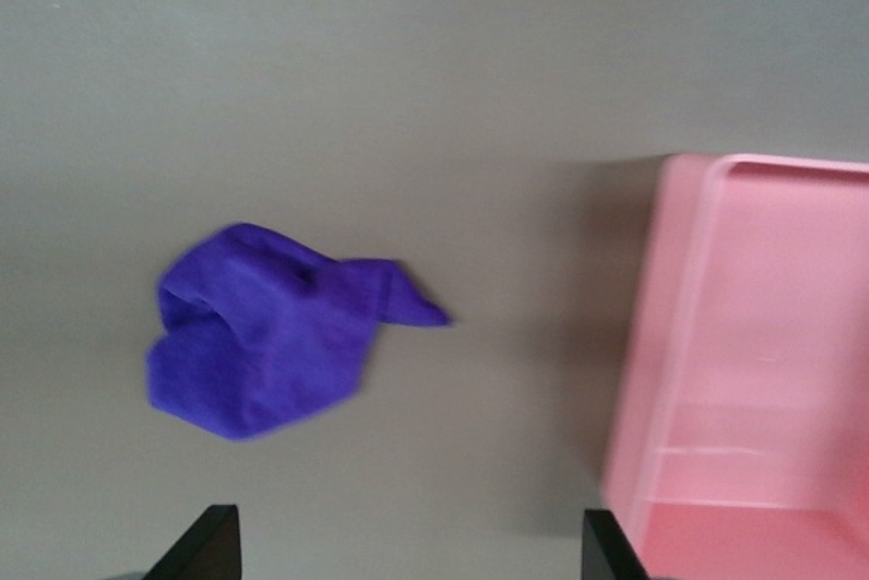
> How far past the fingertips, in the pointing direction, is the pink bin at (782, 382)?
about 11.9 in
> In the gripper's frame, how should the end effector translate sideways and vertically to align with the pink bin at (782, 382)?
11.0 in to the right; 1.4 in down
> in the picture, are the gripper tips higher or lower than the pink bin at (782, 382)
lower
